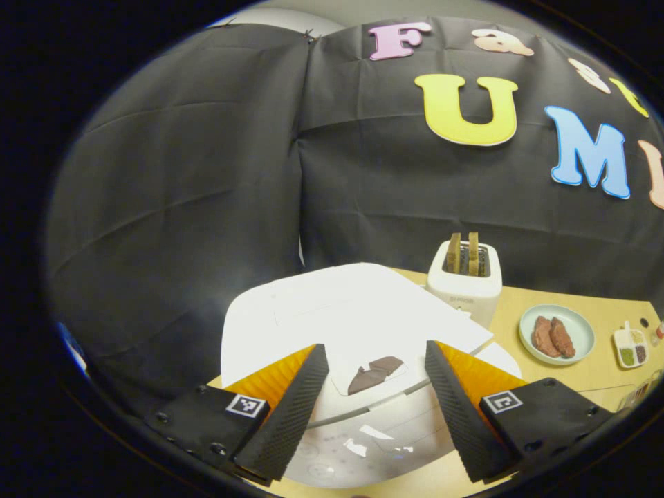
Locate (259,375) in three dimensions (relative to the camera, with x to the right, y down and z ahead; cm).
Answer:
(-4.4, 7.9, 10.0)

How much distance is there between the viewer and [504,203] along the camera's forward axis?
499 mm

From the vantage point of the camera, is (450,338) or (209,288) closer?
(450,338)

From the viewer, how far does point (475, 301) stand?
0.258 metres

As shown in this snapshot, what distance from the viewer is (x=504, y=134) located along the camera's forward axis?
414 millimetres

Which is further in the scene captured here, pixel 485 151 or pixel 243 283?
pixel 243 283

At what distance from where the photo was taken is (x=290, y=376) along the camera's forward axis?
10.3 centimetres

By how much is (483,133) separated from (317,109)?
63.4 cm

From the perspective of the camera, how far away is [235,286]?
2.608 ft

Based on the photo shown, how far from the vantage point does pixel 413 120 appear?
0.562 metres

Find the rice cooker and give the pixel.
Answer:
[349, 325]

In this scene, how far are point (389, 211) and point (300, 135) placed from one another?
53.0 centimetres

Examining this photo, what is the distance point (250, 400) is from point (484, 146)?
0.761 m

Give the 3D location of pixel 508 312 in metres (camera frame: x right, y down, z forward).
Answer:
(0.417, 0.181, 0.386)

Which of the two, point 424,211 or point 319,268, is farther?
point 319,268

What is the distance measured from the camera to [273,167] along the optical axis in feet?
2.647

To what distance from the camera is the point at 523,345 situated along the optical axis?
277mm

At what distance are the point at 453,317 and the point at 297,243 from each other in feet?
2.803
